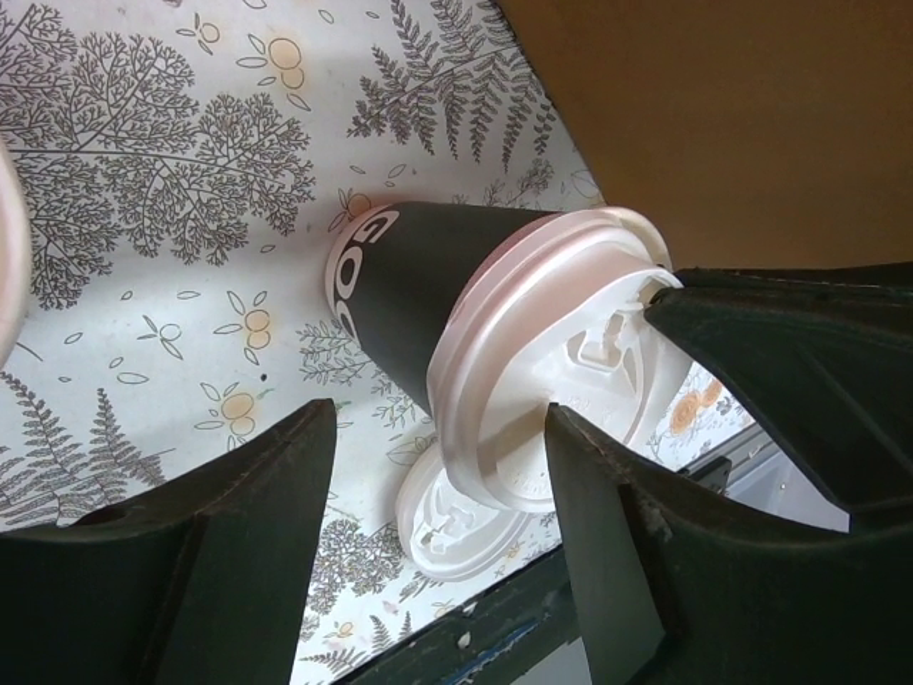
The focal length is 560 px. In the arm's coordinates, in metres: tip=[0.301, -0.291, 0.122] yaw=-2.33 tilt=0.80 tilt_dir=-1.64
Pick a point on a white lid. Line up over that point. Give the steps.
White lid: pixel (549, 350)
Where the gripper would land: (440, 415)
Gap right in the picture: about 0.019 m
Gap up in the picture: about 0.021 m
Picture right, in the arm's axes = (cos(yaw), sin(yaw)) = (cos(-2.33), sin(-2.33)) = (-0.688, -0.725)
Picture up, in the arm's axes = (-sin(yaw), cos(yaw)) = (0.725, -0.688)
Move = gap right * picture right + gap up * picture up = 0.019 * (-0.688, -0.725) + 0.021 * (0.725, -0.688) = (0.002, -0.028) m
Target = tip + move = (0.301, -0.291) + (0.002, -0.028) = (0.303, -0.319) m
Length of the move = sqrt(0.002^2 + (-0.028)^2) = 0.028 m
Lined up already (within 0.02 m)? 0.028 >= 0.02, so no
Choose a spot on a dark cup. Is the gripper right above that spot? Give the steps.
Dark cup: pixel (407, 293)
Where the gripper would land: (440, 415)
Gap right in the picture: about 0.012 m (as if seen from straight overhead; perspective puts the point's pixel left of the landing spot)
Gap up in the picture: about 0.024 m
Picture right, in the arm's axes = (cos(yaw), sin(yaw)) = (cos(-2.33), sin(-2.33)) = (-0.688, -0.725)
Picture up, in the arm's axes = (-sin(yaw), cos(yaw)) = (0.725, -0.688)
Move = gap right * picture right + gap up * picture up = 0.012 * (-0.688, -0.725) + 0.024 * (0.725, -0.688) = (0.009, -0.025) m
Target = tip + move = (0.301, -0.291) + (0.009, -0.025) = (0.310, -0.316) m
Length of the move = sqrt(0.009^2 + (-0.025)^2) = 0.027 m
Lined up (within 0.02 m)? 0.027 >= 0.02, so no
